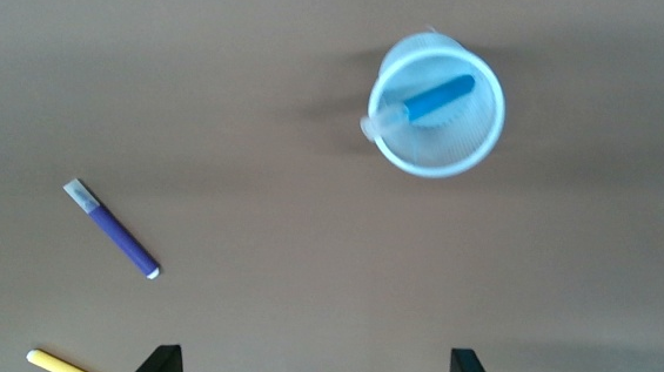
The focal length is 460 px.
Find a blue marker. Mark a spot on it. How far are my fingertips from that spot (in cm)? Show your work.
Where the fingertips would meet: pixel (320, 359), depth ≈ 16.4 cm
Blue marker: pixel (78, 191), depth ≈ 46.4 cm
Ahead = object depth - fingertip depth = 46.4 - 16.4 = 30.0 cm
Right of the fingertips ≈ -27.0 cm
Down from the fingertips ≈ -6.2 cm
Total distance = sqrt(ahead^2 + right^2 + down^2) = sqrt(30.0^2 + (-27.0)^2 + (-6.2)^2) = 40.8 cm
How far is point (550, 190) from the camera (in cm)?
42.5
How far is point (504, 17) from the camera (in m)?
0.362
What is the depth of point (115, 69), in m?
0.411
